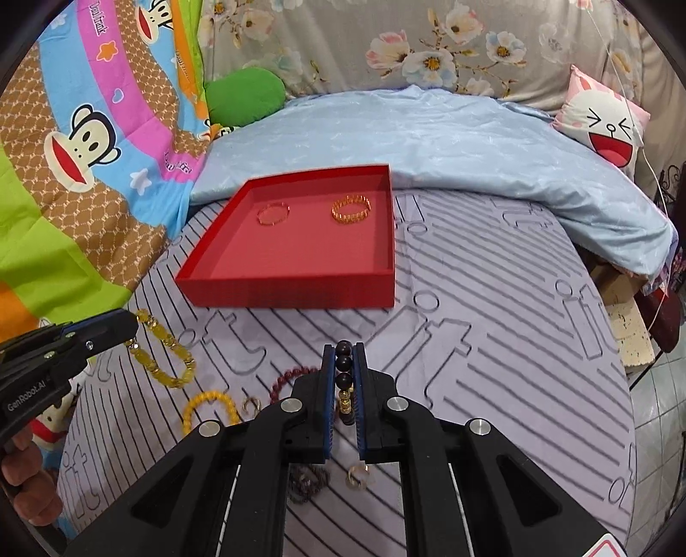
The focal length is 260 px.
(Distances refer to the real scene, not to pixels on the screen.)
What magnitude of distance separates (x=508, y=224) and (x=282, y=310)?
31.9cm

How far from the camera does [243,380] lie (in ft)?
0.733

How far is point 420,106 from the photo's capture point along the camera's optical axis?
27.68 inches

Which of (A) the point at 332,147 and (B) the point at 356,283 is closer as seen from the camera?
(B) the point at 356,283

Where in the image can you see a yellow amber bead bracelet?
(165,360)

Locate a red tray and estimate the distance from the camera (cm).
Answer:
(292, 296), 25.0 cm

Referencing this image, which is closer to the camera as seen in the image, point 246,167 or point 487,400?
point 487,400

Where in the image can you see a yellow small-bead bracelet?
(210, 407)

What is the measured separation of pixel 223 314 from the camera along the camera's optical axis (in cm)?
27.9

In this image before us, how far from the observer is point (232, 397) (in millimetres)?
213

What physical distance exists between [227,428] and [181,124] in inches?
33.41

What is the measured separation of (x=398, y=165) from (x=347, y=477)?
0.421 meters

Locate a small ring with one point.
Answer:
(358, 476)

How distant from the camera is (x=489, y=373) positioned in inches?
7.60

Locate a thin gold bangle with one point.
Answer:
(273, 214)

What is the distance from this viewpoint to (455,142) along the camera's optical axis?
0.459 m

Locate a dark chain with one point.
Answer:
[309,480]

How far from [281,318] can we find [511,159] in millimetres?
503

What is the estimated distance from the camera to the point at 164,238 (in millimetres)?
419

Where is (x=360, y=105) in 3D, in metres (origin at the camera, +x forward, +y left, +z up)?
(0.756, -0.057, 0.631)

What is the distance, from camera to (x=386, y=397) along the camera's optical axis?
0.085 metres

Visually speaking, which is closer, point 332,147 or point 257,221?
point 257,221

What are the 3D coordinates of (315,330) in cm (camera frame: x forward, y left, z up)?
(24.9, 2.8, -4.0)
